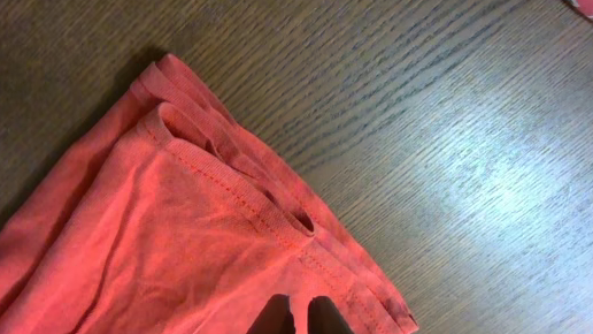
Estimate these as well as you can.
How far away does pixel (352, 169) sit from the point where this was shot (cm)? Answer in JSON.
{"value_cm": 18.5}
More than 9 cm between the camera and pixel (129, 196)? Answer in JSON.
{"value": true}
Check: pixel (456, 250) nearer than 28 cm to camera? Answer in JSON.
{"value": true}
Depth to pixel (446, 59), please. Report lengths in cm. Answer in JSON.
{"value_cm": 17.2}
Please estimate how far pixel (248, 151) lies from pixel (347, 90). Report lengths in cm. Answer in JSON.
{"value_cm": 5.3}
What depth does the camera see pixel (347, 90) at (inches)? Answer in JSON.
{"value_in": 6.7}
